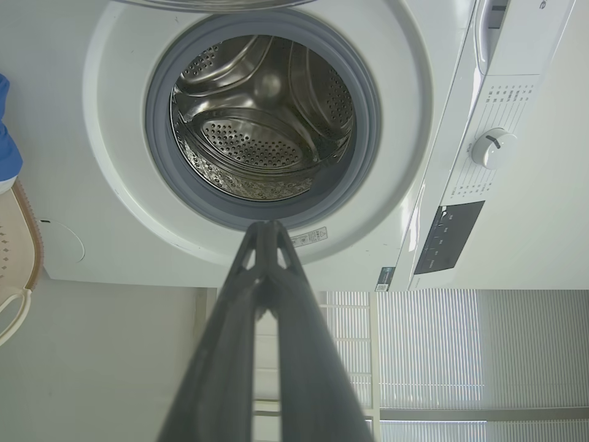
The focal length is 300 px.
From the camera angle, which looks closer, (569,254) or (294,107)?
(569,254)

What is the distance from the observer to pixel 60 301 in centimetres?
67.7

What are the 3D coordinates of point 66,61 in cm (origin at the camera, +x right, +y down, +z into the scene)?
(-29.9, -21.1, 36.1)

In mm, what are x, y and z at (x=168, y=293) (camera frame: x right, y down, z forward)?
(-574, 332, 1339)

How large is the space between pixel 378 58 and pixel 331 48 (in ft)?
0.20

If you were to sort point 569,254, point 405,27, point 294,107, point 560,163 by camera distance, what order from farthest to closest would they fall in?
point 294,107
point 569,254
point 560,163
point 405,27

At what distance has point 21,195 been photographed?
0.39 metres

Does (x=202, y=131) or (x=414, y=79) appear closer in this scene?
(x=414, y=79)

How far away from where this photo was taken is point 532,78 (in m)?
0.41

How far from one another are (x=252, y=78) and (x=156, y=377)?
1213 millimetres

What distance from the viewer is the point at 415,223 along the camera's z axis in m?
0.53

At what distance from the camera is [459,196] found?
51.0 cm

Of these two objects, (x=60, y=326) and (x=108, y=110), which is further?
(x=60, y=326)

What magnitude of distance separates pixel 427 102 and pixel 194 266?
0.47m

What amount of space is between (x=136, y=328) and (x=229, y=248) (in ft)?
2.43

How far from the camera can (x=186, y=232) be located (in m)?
0.55

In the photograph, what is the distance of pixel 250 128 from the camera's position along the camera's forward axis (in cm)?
83.6

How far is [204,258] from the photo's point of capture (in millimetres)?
564

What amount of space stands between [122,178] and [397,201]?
0.45 m

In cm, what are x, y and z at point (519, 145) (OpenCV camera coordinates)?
(34.7, -11.7, 48.1)

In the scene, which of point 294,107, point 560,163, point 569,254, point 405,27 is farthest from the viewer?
point 294,107

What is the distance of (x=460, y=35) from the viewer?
1.227ft

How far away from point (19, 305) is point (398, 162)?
0.59 meters
